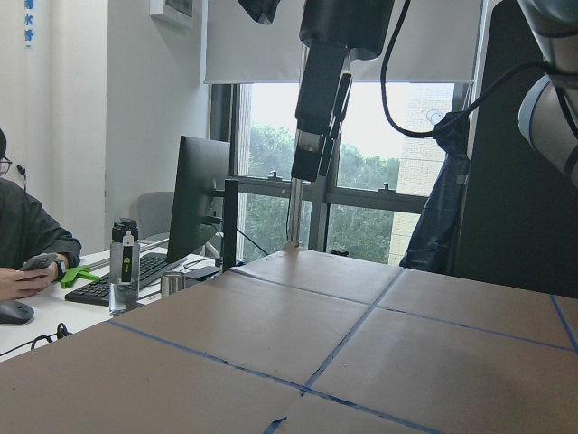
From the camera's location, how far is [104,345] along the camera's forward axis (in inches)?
26.29

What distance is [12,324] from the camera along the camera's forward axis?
3.082 ft

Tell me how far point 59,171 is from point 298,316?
2.051m

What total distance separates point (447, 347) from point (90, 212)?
6.892 ft

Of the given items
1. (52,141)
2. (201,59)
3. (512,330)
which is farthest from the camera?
(201,59)

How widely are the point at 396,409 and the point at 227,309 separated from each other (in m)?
0.407

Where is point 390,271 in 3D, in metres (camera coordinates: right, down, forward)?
(0.303, 0.157, 1.261)

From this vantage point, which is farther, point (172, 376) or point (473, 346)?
point (473, 346)

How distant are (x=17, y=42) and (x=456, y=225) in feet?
8.137

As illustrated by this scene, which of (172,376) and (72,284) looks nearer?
(172,376)

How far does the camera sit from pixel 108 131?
2231mm

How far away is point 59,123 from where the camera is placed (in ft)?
7.582

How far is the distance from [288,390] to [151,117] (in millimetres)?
2241

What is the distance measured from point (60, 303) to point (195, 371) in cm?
64.2

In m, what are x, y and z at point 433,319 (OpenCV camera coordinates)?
(0.310, 0.215, 0.902)

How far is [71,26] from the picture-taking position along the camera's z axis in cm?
218.8

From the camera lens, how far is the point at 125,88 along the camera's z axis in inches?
90.06

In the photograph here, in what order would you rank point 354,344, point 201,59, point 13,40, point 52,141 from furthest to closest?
1. point 201,59
2. point 52,141
3. point 13,40
4. point 354,344

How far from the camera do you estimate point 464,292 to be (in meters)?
1.113

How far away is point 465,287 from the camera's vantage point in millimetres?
1153

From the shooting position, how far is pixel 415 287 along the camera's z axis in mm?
1115

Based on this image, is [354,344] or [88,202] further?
[88,202]

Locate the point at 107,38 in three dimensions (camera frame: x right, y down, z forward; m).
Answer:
(-0.927, -0.918, 2.129)
